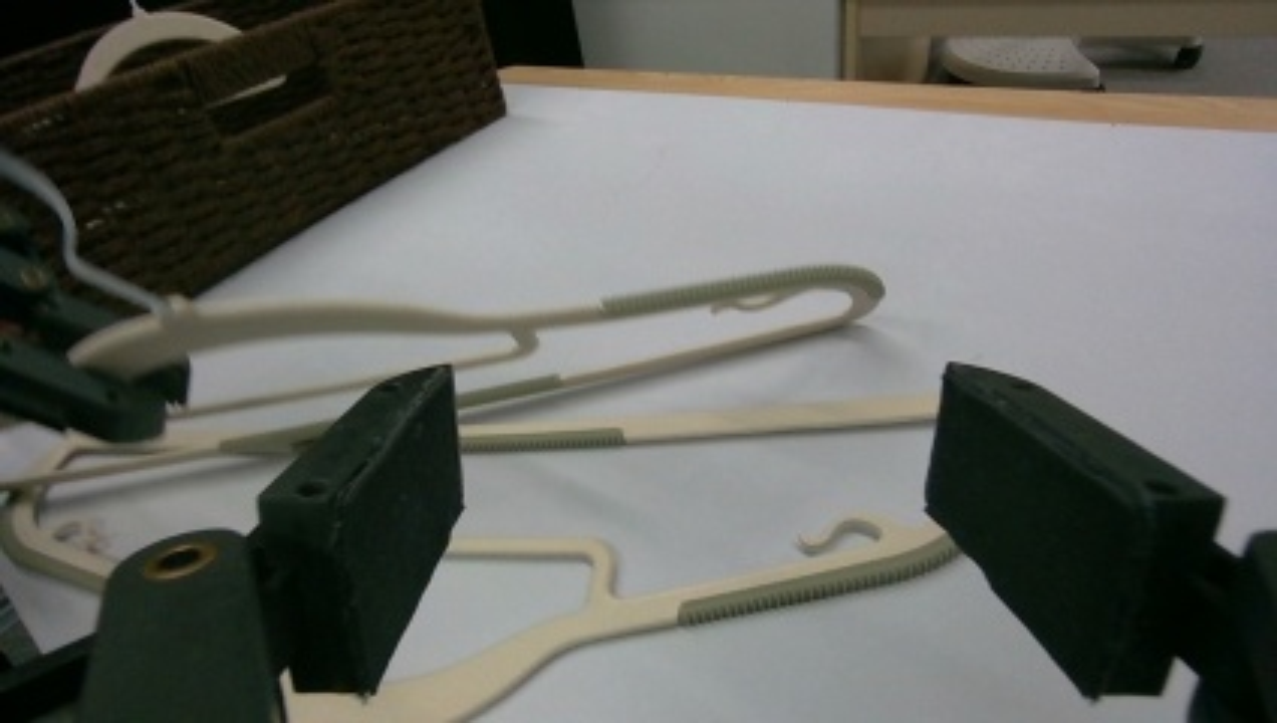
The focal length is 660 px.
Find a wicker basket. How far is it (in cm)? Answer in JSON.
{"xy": [197, 170], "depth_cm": 38.7}
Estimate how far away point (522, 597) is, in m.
0.210
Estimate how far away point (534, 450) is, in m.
0.258
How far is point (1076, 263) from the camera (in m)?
0.281
